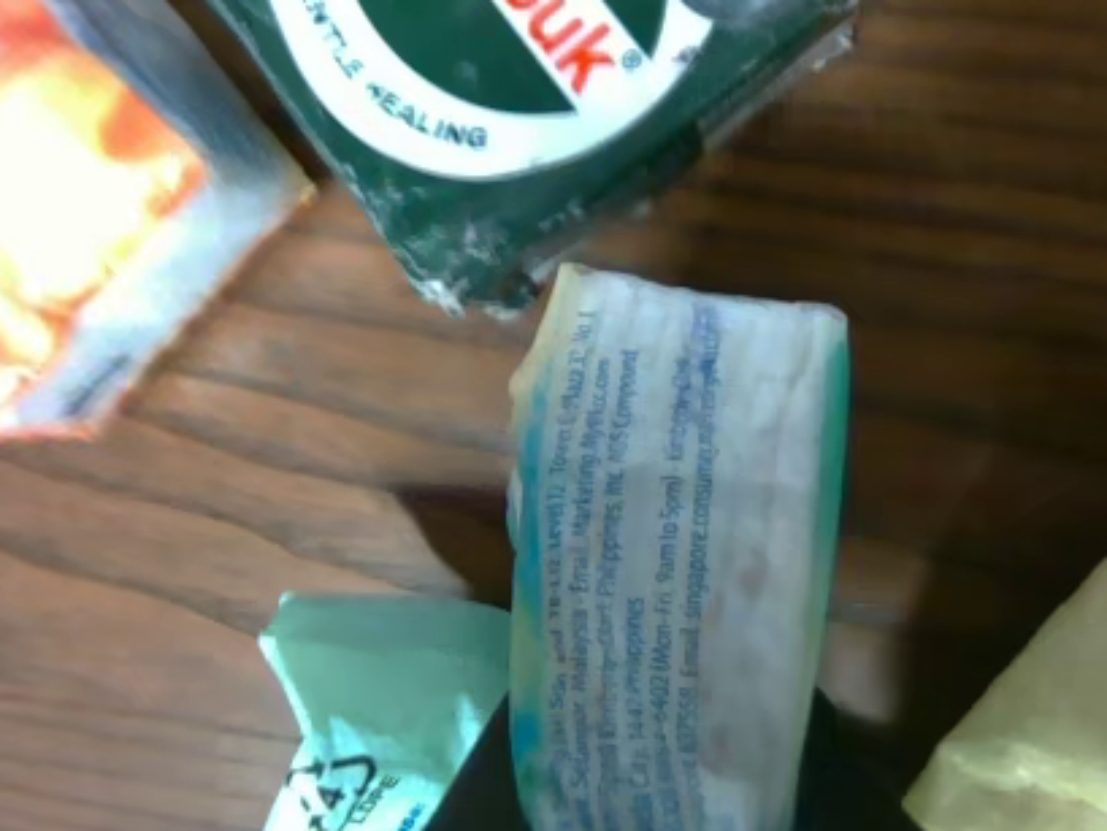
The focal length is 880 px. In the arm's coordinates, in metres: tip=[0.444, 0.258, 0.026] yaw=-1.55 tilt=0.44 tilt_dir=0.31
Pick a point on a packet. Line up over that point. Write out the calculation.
Packet: at (41, 182)
Where the gripper would land: (668, 654)
Offset right in the picture ≈ -0.068 m
Offset up in the picture ≈ 0.060 m
Picture right, in the arm's axes = (cos(yaw), sin(yaw)) = (cos(-1.55), sin(-1.55)) = (0.021, -1.000)
Picture up, in the arm's axes = (-sin(yaw), cos(yaw)) = (1.000, 0.021)
Move = offset right × picture right + offset up × picture up = -0.068 × (0.021, -1.000) + 0.060 × (1.000, 0.021) = (0.059, 0.069) m
New position = tip + move = (0.444, 0.258) + (0.059, 0.069) = (0.503, 0.327) m
Distance to move = √(0.059² + 0.069²) = 0.091 m
Already lined up (within 0.02 m)? 0.091 ≥ 0.02, so no
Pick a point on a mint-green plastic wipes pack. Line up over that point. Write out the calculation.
Mint-green plastic wipes pack: at (391, 661)
Where the gripper would land: (668, 654)
Offset right in the picture ≈ -0.031 m
Offset up in the picture ≈ 0.004 m
Picture right, in the arm's axes = (cos(yaw), sin(yaw)) = (cos(-1.55), sin(-1.55)) = (0.021, -1.000)
Picture up, in the arm's axes = (-sin(yaw), cos(yaw)) = (1.000, 0.021)
Move = offset right × picture right + offset up × picture up = -0.031 × (0.021, -1.000) + 0.004 × (1.000, 0.021) = (0.003, 0.031) m
New position = tip + move = (0.444, 0.258) + (0.003, 0.031) = (0.447, 0.289) m
Distance to move = √(0.003² + 0.031²) = 0.031 m
Already lined up (within 0.02 m)? 0.031 ≥ 0.02, so no
